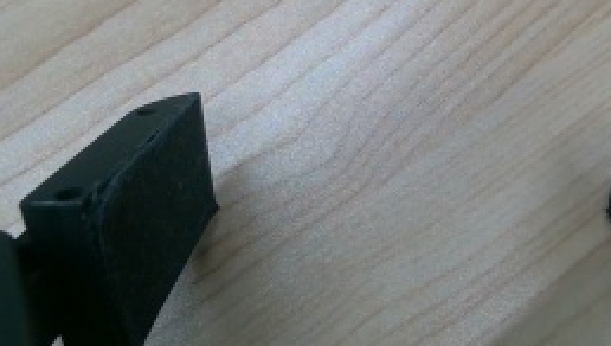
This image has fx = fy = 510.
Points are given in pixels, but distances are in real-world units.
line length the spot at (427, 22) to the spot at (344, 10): 2.0 cm
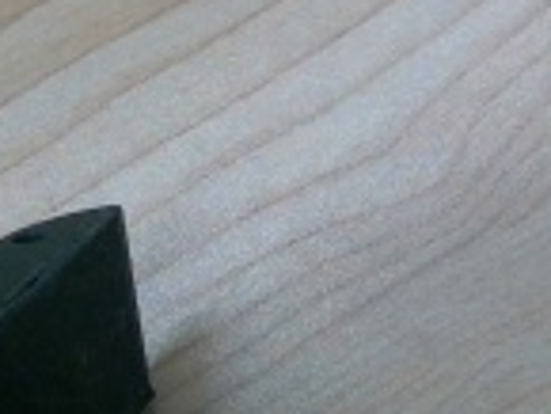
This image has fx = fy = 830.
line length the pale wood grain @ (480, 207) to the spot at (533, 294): 1.4 cm
